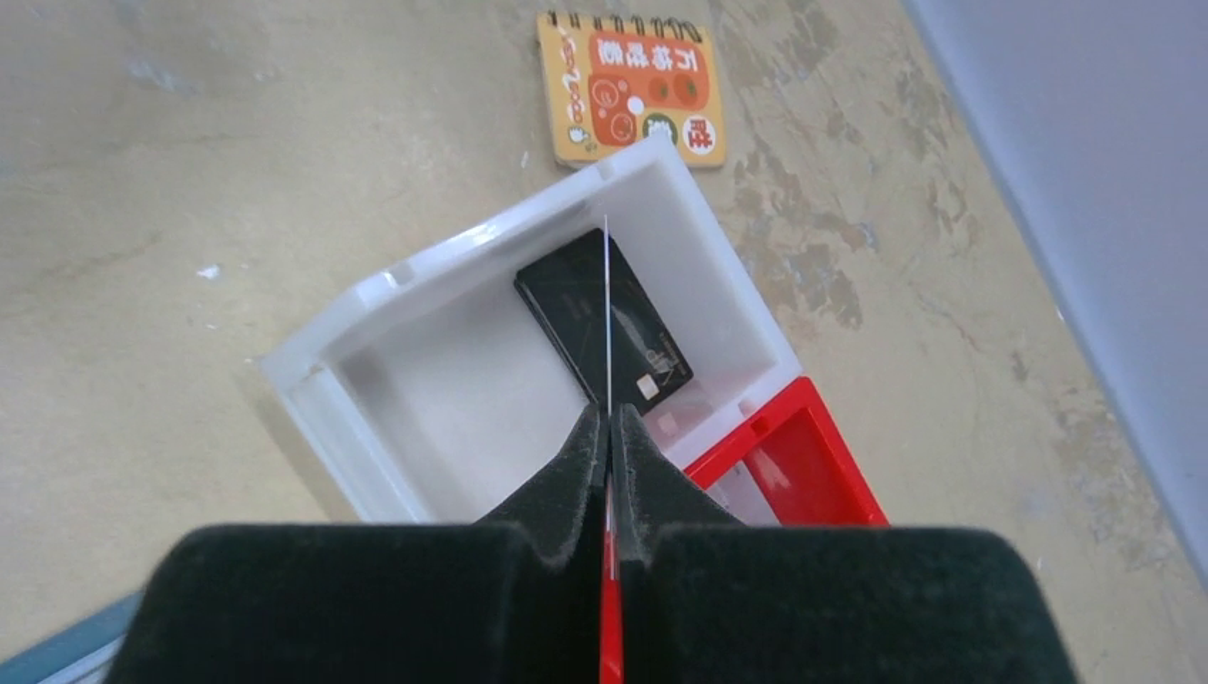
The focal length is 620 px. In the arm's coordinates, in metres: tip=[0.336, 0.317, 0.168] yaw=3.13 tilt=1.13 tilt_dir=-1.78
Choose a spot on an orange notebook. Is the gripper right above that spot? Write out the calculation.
Orange notebook: pixel (631, 67)
Spot straight below the gripper: (485, 442)
Error right in the picture ≈ 0.066 m
Error up in the picture ≈ 0.200 m
Picture right, in the arm's axes = (cos(yaw), sin(yaw)) = (cos(3.13), sin(3.13)) = (-1.000, 0.012)
Picture up, in the arm's axes = (-sin(yaw), cos(yaw)) = (-0.012, -1.000)
Move = error right × picture right + error up × picture up = 0.066 × (-1.000, 0.012) + 0.200 × (-0.012, -1.000) = (-0.068, -0.199) m
New position = tip + move = (0.336, 0.317) + (-0.068, -0.199) = (0.268, 0.118) m
Length of the move = √((-0.068)² + (-0.199)²) = 0.210 m
Lined up (within 0.02 m)? 0.210 ≥ 0.02, so no
